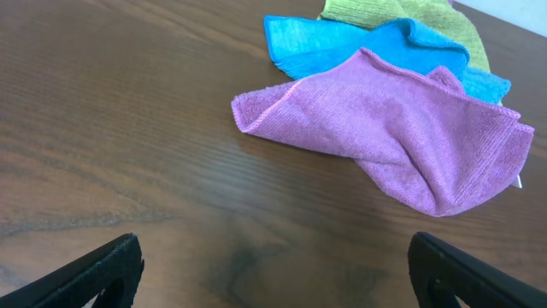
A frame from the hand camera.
Relative to where the jaws point in the wrist view, the blue cloth located at (343, 43) is 0.053 m up.
The forward distance from the fingertips along the gripper's axis to the blue cloth located at (343, 43) is 0.278 m.
The lateral correction needed for the blue cloth located at (343, 43) is to the right.
The fingertips would draw level with the purple cloth located at (402, 136) after a forward move of 0.147 m.
Compared with the jaws, the purple cloth located at (402, 136) is off to the right.
